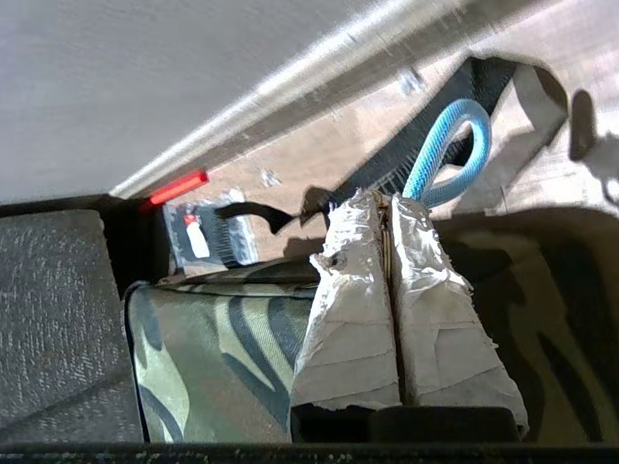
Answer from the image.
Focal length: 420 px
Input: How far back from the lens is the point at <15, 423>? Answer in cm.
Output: 53.9 centimetres
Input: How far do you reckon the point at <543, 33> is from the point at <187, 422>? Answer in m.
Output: 0.334 metres
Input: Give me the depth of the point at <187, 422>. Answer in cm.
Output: 28.7 centimetres
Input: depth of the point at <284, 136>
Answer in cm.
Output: 42.2 centimetres
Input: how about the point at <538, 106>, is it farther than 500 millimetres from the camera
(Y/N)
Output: N
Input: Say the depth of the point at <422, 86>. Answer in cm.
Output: 29.5 centimetres
